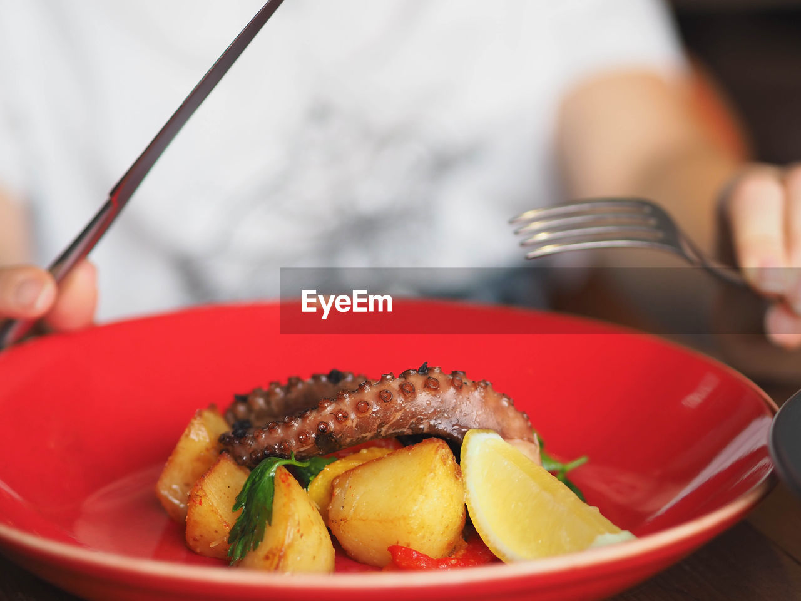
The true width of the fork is 23 mm.
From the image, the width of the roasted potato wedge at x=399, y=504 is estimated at 45 mm.
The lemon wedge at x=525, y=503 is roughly 31 mm across.
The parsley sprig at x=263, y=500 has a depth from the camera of 356 mm.
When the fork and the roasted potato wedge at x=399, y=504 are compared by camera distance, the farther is the fork.
